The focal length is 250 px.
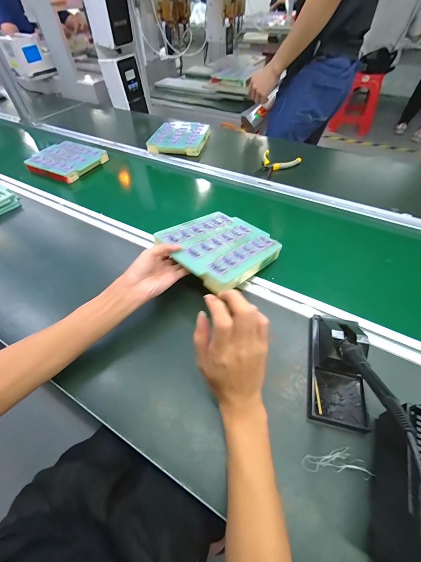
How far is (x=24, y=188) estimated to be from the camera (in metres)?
0.742

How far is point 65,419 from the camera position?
684 millimetres

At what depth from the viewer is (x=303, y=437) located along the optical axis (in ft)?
1.059

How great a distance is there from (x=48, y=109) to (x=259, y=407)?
177.8cm

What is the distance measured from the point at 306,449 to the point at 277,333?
16.8 cm

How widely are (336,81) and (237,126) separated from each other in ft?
1.327

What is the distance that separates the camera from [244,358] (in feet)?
0.885

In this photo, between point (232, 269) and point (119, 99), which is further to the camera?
point (119, 99)

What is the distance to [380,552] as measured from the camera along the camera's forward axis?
249mm

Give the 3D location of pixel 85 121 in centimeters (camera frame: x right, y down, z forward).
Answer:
(-65.9, -83.8, 131.1)

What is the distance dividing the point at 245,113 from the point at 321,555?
134.7 centimetres

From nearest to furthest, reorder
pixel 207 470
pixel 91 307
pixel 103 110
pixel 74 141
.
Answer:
pixel 207 470 < pixel 91 307 < pixel 74 141 < pixel 103 110

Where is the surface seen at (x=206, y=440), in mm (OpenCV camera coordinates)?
(-6, 204, 318)

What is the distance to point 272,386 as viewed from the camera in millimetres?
380

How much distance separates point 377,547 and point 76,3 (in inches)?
77.50

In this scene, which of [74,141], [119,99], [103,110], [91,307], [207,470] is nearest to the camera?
[207,470]

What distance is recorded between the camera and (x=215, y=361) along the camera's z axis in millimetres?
264

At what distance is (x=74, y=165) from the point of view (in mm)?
785

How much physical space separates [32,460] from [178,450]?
571mm

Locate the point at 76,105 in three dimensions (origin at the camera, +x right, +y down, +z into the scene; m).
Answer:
(-0.663, -0.871, 1.234)

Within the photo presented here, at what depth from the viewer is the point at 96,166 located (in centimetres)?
82.7

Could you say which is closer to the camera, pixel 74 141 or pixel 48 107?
pixel 74 141

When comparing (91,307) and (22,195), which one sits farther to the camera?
(22,195)
